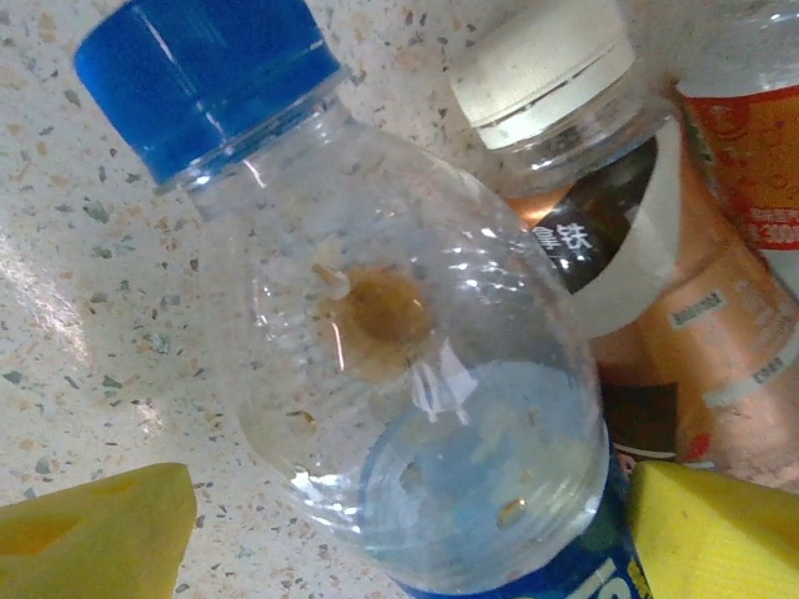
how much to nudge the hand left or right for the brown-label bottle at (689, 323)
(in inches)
Probably 2.2 in right.
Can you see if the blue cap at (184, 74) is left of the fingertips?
Yep.
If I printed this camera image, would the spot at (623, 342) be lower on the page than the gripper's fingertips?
Nope.
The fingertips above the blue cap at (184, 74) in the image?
Nope.
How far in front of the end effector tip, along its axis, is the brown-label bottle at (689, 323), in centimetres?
1.5 cm forward.
